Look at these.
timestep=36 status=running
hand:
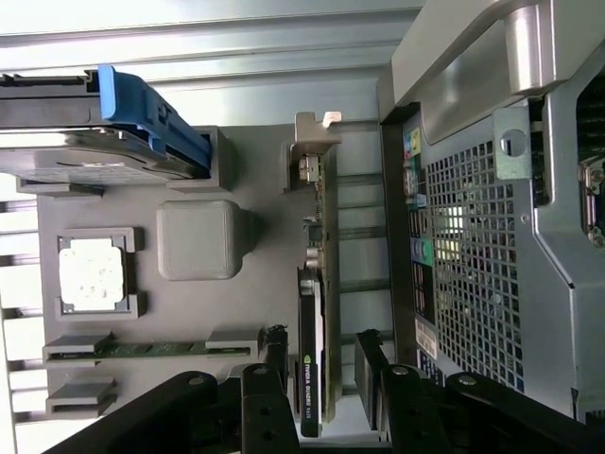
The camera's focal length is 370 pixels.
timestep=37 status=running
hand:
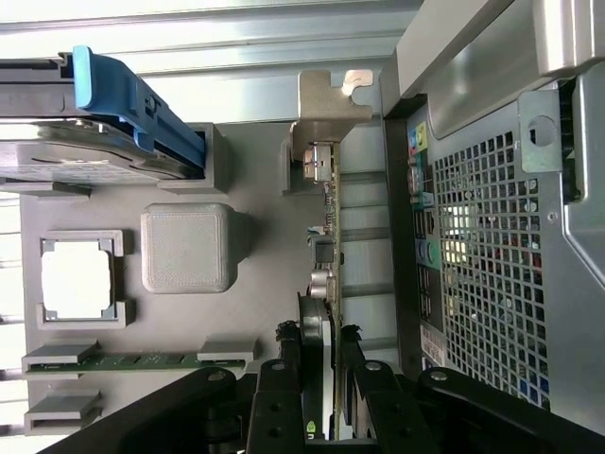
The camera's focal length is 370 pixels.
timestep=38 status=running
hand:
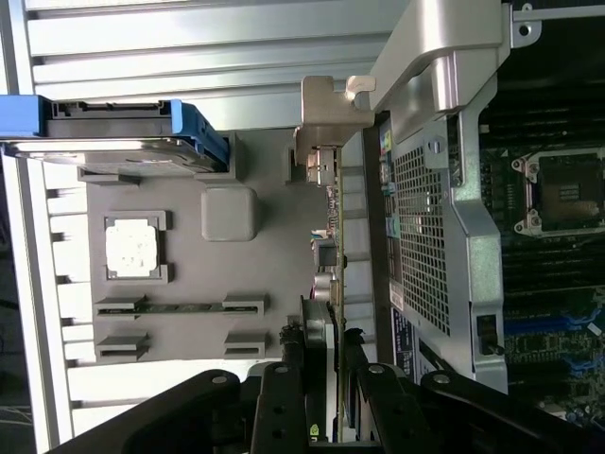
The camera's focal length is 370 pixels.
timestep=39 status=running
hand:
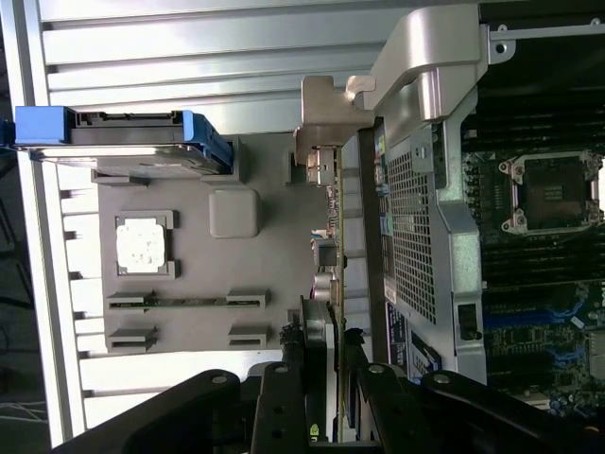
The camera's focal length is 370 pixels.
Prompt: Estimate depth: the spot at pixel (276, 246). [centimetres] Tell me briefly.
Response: 36 cm from the camera.

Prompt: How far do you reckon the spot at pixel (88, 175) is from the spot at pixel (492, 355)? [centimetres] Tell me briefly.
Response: Roughly 43 cm.

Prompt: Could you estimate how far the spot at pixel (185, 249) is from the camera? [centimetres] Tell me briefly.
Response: Approximately 36 cm.

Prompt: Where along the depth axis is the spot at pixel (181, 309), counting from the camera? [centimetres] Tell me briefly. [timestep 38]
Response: The depth is 32 cm.

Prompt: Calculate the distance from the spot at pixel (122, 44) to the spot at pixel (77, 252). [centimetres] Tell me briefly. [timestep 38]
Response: I'd say 20 cm.

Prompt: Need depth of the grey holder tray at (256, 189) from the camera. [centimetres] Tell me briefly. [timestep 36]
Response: Somewhere near 27 cm.

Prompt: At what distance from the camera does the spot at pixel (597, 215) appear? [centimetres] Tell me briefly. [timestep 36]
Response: Somewhere near 26 cm.

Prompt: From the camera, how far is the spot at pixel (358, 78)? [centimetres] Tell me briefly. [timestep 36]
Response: 27 cm.

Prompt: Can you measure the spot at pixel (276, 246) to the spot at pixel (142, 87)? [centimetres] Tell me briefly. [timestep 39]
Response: About 20 cm apart.

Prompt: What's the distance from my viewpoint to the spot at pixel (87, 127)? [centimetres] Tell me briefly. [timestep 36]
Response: 12 cm.

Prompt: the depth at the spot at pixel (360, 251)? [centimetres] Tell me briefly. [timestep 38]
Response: Estimated at 35 cm.

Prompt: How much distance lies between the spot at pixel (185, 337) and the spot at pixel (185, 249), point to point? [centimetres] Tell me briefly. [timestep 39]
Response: Best guess: 9 cm.

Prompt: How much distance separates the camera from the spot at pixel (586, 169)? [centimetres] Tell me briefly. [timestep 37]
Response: 11 cm.

